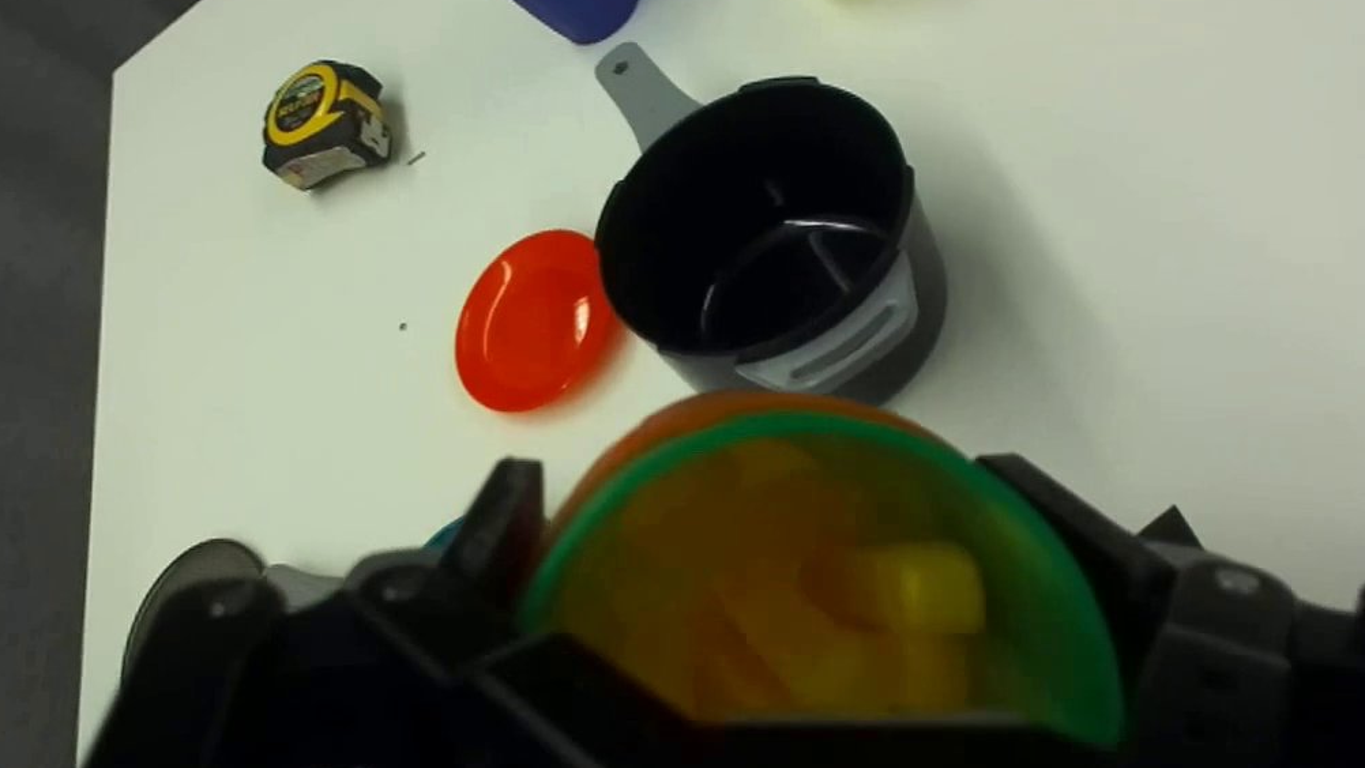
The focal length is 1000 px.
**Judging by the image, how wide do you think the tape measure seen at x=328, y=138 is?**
Close to 0.075 metres.

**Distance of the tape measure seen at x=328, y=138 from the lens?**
It's about 0.610 metres away.

